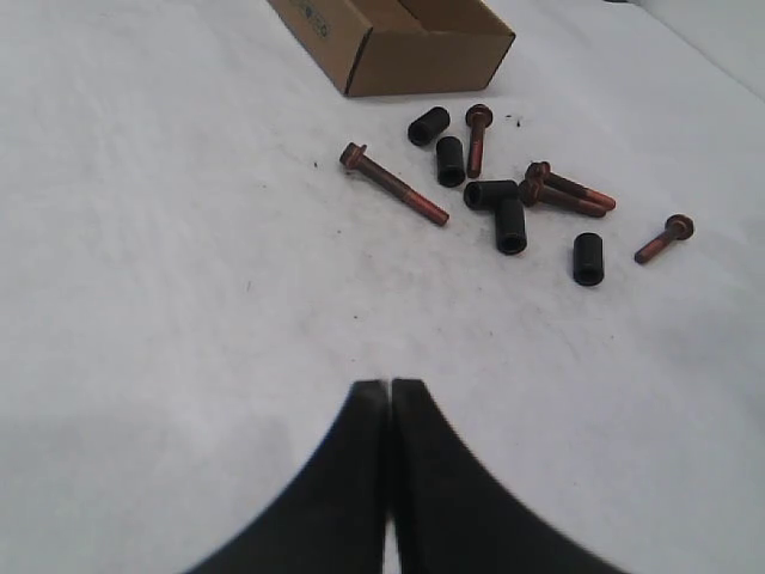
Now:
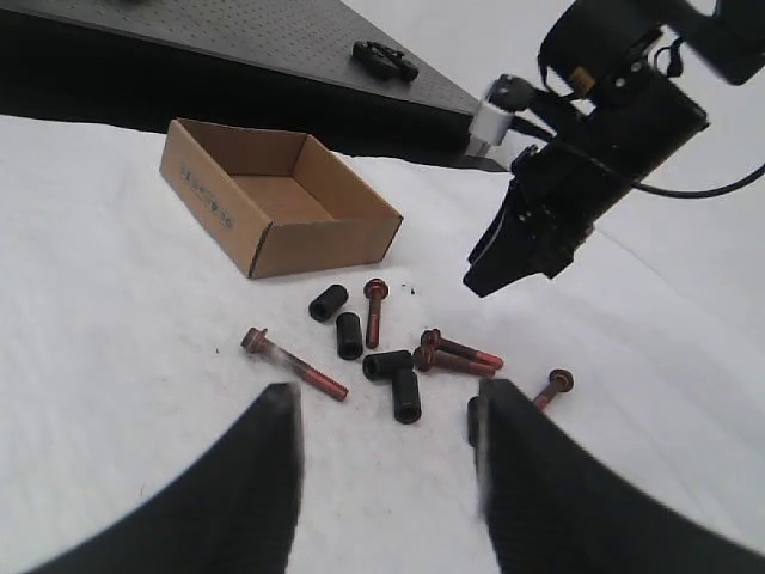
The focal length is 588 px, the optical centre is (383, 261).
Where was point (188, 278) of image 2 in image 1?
[282, 89]
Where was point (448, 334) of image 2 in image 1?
[556, 168]
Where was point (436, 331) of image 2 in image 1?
[545, 164]
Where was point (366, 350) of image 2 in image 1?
[467, 179]
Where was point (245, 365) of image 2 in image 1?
[344, 181]
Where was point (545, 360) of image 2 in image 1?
[664, 203]
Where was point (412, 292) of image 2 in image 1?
[518, 124]
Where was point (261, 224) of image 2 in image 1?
[360, 29]
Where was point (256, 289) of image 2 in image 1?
[352, 108]
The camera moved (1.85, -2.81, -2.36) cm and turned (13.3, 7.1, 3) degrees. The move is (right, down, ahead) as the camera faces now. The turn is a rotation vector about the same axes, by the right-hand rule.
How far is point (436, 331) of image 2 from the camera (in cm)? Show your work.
Match in image 1: (545, 164)
Lens distortion: small
With the camera's turn undone = (545, 164) rotated by (-13.3, -7.1, -3) degrees = (466, 296)
Parallax in y = 296 − 331 = -35 px
Pixels from centre = 296 − 261 = 35 px
Depth = (focal length × move down − pixels from centre × move ahead) / parallax = (588 × (-2.81) − 35 × (-2.36)) / (-35) = (-1652.28 − (-82.6)) / (-35) = -1569.68 / (-35) = 44.8 cm
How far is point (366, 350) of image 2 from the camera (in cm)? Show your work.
Match in image 1: (467, 179)
Lens distortion: small
With the camera's turn undone = (467, 179) rotated by (-13.3, -7.1, -3) degrees = (392, 314)
Parallax in y = 314 − 350 = -36 px
Pixels from centre = 314 − 261 = 53 px
Depth = (focal length × move down − pixels from centre × move ahead) / parallax = (588 × (-2.81) − 53 × (-2.36)) / (-36) = (-1652.28 − (-125.08)) / (-36) = -1527.2 / (-36) = 42.4 cm
